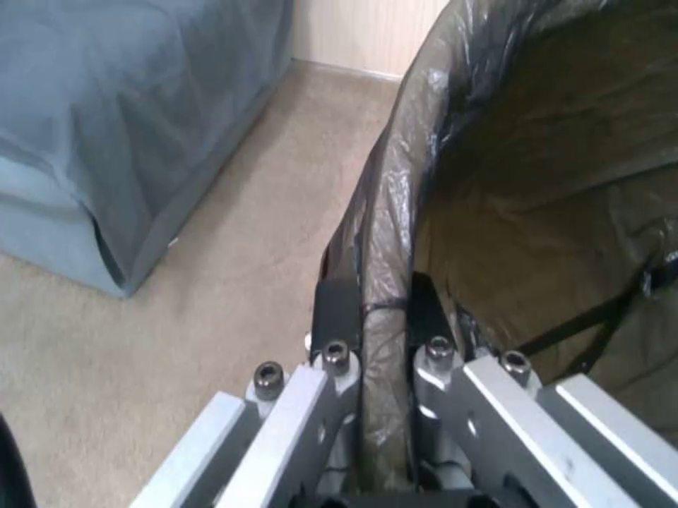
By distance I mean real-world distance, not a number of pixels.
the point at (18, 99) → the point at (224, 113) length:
13in.
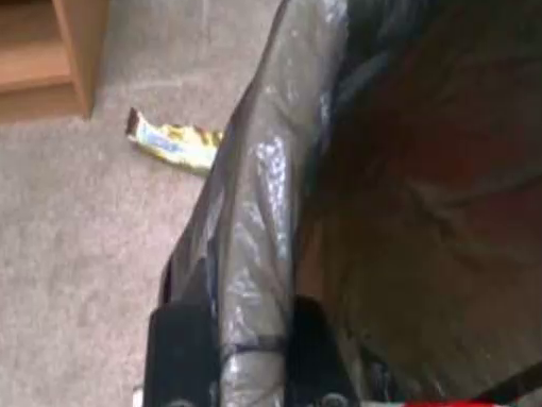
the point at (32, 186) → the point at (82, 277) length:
7in.
